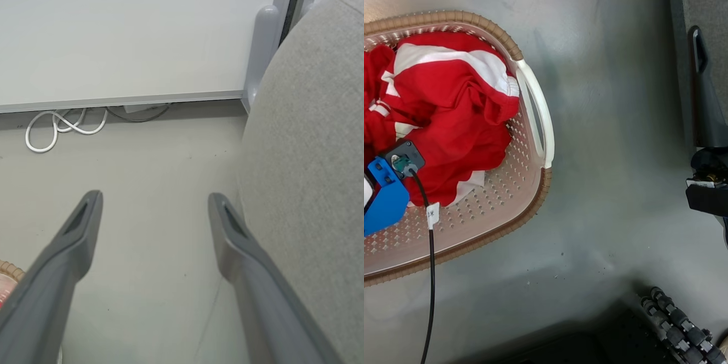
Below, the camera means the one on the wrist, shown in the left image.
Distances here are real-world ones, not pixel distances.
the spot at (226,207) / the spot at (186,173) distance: 453mm
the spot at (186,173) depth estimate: 549mm
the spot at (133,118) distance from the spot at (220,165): 260mm
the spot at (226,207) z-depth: 96mm
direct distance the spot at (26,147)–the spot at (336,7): 621mm
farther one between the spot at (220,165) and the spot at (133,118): the spot at (133,118)
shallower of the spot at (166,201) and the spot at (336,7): the spot at (336,7)
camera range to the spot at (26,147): 597mm
